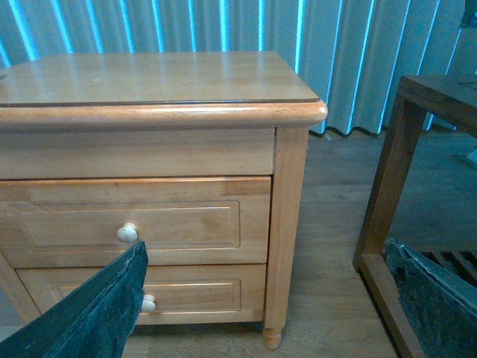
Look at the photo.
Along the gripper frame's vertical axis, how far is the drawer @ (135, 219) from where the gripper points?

Down by 0.168 metres

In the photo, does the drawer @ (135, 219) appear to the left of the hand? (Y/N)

Y

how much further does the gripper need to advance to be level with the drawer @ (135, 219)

Around 0.237 metres

